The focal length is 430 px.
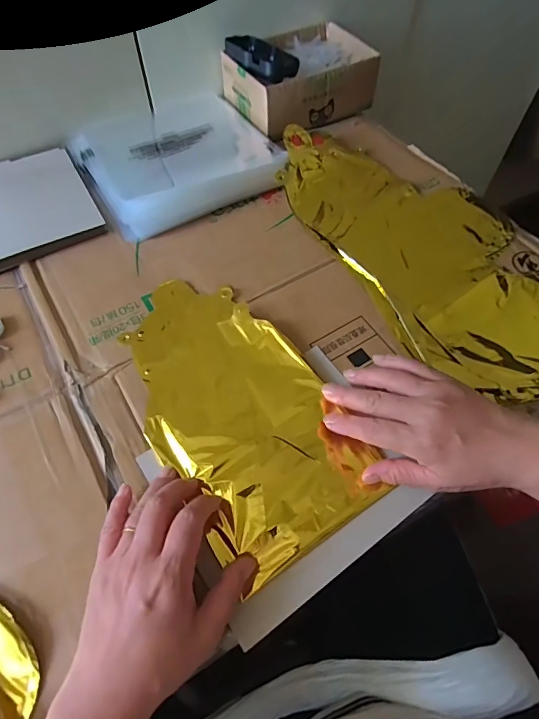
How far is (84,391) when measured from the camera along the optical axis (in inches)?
15.41

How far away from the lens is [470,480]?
0.310 m

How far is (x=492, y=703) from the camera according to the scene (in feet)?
1.173

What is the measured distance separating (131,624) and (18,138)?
69.0 centimetres

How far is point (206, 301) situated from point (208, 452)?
0.160 m

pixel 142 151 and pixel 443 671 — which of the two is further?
pixel 142 151

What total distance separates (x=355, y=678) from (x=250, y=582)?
0.529ft

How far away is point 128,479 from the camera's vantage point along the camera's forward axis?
1.151 feet

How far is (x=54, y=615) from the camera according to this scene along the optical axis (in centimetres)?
30.1

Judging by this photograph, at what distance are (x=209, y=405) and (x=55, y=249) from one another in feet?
0.896

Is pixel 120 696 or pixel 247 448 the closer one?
pixel 120 696

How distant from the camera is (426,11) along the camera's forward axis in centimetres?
122.3

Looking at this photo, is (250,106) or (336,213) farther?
(250,106)

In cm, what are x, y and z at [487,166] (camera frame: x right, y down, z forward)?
(67.0, -59.4, 131.2)

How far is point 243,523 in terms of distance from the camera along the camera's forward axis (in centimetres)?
33.0

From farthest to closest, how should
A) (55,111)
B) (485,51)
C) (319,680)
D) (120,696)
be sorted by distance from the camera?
(485,51) → (55,111) → (319,680) → (120,696)

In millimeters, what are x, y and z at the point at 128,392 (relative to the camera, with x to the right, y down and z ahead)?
(-129, 30, 389)

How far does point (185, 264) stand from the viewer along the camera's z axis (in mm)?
470

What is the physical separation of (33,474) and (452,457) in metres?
0.329

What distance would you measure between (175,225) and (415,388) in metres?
0.336

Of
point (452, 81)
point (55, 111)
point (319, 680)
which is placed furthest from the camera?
point (452, 81)

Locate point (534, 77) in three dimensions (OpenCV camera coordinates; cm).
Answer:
(66.9, -71.1, 107.5)

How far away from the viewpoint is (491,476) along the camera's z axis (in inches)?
12.14
